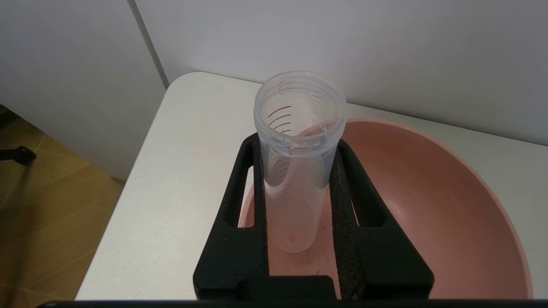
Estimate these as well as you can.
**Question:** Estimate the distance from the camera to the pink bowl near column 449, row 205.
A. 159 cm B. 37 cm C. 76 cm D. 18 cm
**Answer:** D

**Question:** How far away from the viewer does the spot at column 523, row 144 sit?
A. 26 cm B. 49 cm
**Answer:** A

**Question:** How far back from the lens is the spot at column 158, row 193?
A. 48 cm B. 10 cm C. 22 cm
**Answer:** C

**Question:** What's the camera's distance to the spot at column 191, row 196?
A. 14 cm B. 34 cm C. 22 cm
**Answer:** C

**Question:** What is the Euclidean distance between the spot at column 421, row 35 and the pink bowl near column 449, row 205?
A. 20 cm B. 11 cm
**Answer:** B

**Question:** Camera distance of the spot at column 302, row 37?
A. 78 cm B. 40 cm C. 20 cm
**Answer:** C

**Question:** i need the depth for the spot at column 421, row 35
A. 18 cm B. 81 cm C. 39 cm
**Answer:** A

